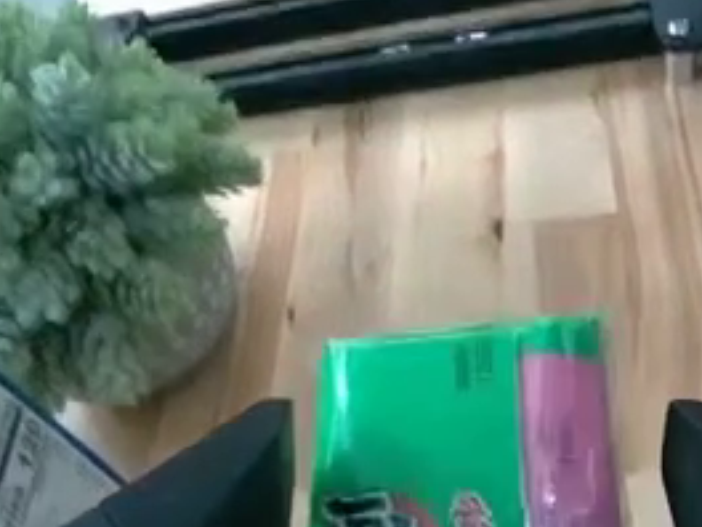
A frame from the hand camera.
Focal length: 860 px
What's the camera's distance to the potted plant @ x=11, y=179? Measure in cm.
25.7 cm.
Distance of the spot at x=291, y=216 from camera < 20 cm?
No.
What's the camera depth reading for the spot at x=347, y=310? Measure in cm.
34.1 cm.
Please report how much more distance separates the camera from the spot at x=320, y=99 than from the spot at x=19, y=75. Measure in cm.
15.7 cm.
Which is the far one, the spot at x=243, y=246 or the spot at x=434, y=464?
The spot at x=243, y=246.
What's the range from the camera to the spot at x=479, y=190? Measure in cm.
35.8 cm.
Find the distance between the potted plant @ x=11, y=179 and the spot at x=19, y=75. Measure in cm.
3.1 cm.
